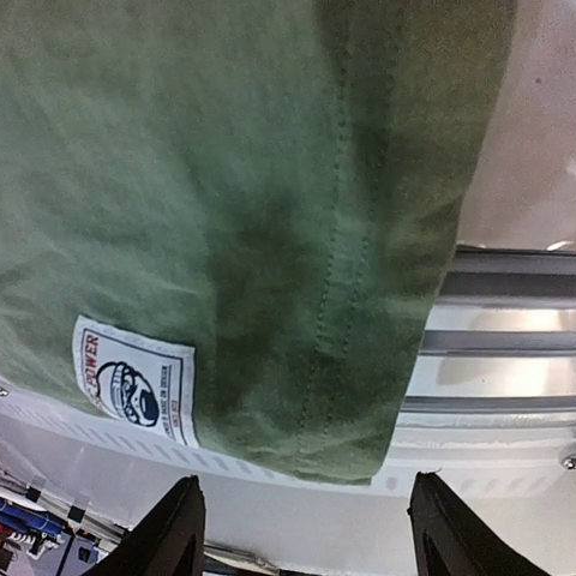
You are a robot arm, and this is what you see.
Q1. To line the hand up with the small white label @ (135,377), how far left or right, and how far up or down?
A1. 4.8 cm left, then 2.0 cm up

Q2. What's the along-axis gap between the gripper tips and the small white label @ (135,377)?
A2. Approximately 2.3 cm

